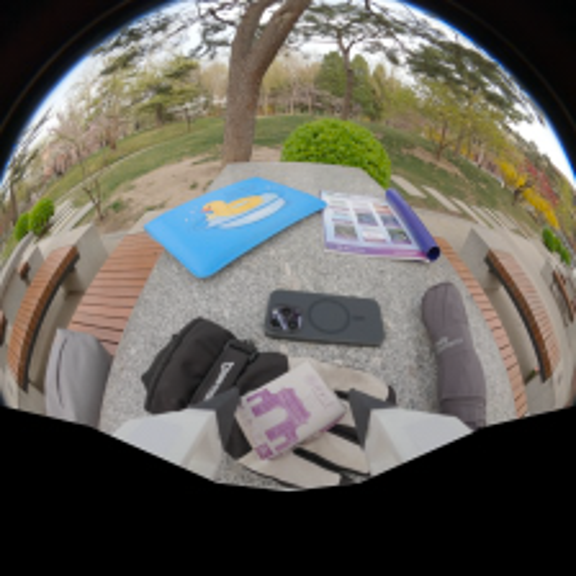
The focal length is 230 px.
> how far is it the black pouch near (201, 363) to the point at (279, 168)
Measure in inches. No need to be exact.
31 inches.
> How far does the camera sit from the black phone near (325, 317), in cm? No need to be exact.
27 centimeters.
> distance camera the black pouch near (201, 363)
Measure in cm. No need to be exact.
19 centimeters.
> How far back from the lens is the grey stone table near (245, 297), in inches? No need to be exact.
12 inches.
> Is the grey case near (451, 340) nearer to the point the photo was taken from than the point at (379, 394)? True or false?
False.
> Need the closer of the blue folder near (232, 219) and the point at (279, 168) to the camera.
The blue folder near (232, 219).
